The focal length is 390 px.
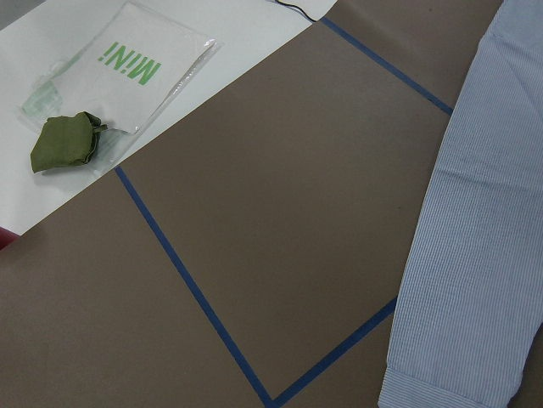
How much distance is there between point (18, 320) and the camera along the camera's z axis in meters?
0.517

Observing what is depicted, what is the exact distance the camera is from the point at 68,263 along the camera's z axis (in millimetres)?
540

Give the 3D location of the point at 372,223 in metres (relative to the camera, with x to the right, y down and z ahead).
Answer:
(0.121, 0.020, 0.479)

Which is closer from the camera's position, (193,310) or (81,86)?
(193,310)

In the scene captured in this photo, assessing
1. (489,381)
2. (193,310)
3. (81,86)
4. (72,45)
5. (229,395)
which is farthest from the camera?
(72,45)

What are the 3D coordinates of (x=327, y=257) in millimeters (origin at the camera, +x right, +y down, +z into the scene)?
(66, 61, 472)

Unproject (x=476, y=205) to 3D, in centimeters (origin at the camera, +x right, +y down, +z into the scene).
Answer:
(23.9, -0.1, 46.1)

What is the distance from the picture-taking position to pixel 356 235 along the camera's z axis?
475 mm

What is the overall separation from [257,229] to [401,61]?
1.052 ft

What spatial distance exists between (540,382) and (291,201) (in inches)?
12.77

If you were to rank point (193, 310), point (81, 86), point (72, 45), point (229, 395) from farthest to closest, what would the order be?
point (72, 45) > point (81, 86) > point (193, 310) > point (229, 395)

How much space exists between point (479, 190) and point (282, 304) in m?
0.269

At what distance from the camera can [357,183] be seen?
50.4cm

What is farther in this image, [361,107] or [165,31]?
[165,31]

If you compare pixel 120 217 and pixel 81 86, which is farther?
pixel 81 86

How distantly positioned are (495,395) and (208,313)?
1.017 ft

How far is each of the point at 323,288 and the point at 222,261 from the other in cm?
13.0

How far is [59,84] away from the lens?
0.849 m

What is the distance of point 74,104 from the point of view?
0.813 metres

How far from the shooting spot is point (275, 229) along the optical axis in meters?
0.499

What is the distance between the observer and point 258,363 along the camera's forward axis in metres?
0.438

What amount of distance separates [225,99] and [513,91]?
397mm

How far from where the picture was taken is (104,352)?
0.477 metres
